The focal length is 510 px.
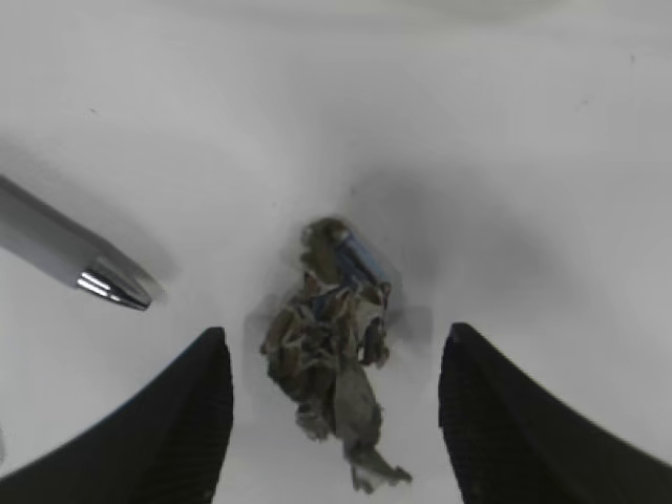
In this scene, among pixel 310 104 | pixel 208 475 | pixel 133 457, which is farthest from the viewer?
pixel 310 104

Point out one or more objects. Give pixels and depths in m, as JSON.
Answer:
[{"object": "crumpled paper", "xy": [315, 357], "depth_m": 0.109}]

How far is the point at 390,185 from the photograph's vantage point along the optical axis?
0.405 ft

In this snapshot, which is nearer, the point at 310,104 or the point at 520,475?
the point at 520,475

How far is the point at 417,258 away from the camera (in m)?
0.127

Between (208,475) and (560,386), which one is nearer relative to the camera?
(208,475)

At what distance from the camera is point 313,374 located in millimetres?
108

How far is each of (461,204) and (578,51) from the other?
42 millimetres

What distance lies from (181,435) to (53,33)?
94mm

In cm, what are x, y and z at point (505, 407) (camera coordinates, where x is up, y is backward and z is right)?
(-2.8, -8.2, 2.6)

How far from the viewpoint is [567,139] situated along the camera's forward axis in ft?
0.395

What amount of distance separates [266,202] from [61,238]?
0.048m

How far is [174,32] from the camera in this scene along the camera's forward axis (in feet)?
0.384

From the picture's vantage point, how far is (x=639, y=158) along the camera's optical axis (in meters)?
0.121

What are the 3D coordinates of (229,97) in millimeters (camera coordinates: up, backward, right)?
(31, -120, -25)

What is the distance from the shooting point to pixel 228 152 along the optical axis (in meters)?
0.123

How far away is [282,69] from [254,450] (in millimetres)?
99

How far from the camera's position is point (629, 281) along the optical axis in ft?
0.418
